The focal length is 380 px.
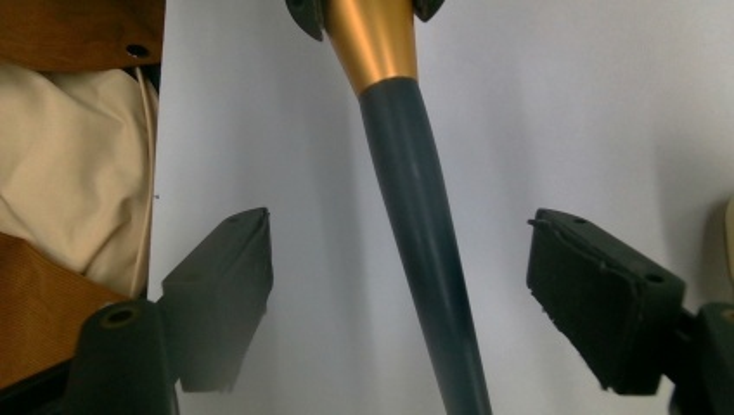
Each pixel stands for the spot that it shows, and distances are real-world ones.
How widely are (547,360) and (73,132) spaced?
307 millimetres

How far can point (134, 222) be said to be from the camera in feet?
0.80

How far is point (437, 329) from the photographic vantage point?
94mm

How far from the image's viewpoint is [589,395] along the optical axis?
18.6 centimetres

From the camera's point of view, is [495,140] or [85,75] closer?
[495,140]

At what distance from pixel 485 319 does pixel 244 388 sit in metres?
0.13

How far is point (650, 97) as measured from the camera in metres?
0.20

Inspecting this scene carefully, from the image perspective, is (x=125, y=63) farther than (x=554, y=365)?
Yes

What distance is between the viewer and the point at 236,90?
0.21m

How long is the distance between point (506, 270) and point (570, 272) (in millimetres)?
117

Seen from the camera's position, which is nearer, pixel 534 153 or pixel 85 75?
pixel 534 153

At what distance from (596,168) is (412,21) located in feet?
0.48

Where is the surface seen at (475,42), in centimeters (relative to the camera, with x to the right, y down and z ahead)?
(6.0, -9.0, 20.5)

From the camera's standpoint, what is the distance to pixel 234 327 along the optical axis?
2.93 inches

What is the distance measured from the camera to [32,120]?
228mm

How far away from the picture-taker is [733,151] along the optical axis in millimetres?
194

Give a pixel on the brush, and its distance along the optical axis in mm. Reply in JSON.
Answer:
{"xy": [419, 241], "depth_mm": 91}

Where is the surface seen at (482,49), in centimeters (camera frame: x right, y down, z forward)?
(6.3, -8.6, 20.5)
